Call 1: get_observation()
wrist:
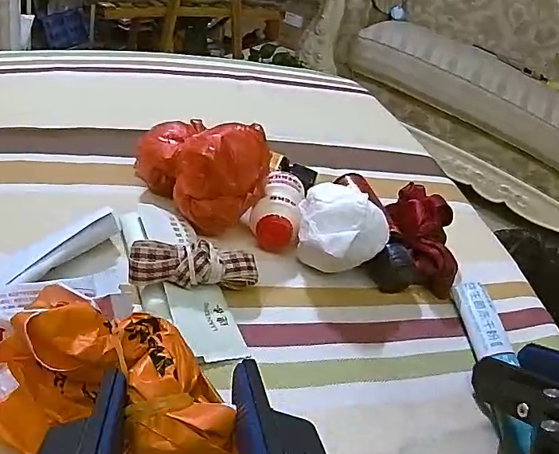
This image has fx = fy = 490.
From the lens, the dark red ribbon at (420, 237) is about 24 cm away.
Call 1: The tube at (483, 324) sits 22 cm from the camera.
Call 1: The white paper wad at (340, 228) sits 21 cm from the camera.
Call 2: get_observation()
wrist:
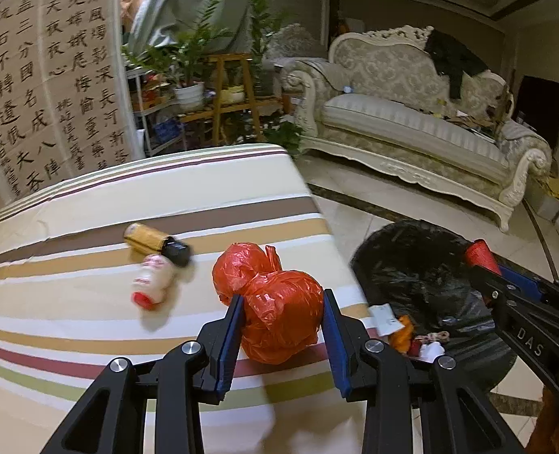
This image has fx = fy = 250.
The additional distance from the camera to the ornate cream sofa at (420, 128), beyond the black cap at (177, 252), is 100 cm.
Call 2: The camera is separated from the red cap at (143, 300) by 15 cm.
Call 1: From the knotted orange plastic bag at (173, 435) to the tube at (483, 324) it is 17 cm.
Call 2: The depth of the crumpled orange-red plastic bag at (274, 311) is 10 cm.
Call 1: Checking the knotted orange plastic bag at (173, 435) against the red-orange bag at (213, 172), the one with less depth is the knotted orange plastic bag.
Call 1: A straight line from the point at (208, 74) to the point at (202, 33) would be 108 cm long.
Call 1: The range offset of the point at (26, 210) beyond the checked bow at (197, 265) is 3 cm.
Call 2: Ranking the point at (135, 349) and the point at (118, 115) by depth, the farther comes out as the point at (118, 115).
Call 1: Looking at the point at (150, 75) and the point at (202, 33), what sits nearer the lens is the point at (150, 75).
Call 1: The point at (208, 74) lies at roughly 42 cm from the camera.
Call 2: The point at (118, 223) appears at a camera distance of 24 cm.
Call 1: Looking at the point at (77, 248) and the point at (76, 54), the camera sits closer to the point at (77, 248).
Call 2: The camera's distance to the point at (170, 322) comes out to 16 cm.
